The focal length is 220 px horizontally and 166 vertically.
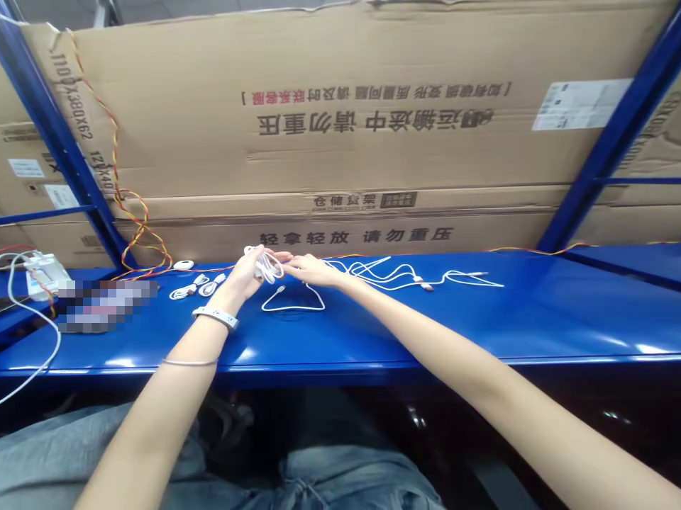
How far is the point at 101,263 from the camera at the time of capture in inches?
19.91

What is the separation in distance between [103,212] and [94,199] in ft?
0.14

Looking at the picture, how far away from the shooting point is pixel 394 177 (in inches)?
21.18

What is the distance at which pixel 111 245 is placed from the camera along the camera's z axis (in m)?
0.46

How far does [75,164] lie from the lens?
358mm

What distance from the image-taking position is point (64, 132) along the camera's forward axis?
1.074 ft

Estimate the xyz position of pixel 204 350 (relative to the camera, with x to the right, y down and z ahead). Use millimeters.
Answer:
(-160, 152, 238)

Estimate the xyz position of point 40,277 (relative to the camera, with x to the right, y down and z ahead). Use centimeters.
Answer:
(-65.7, 6.8, 35.1)

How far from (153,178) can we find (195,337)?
0.61 metres

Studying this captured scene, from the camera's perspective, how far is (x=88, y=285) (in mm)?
398

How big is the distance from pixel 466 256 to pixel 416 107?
0.47m

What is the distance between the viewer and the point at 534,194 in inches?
25.81

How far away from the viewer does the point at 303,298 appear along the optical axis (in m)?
0.42

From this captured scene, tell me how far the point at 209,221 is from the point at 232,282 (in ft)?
0.94

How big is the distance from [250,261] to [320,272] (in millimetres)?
116

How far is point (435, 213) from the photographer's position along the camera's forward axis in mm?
621

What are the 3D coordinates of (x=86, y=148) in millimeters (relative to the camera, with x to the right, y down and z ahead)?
(-530, -303, 357)

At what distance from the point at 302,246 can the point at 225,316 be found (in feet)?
1.14
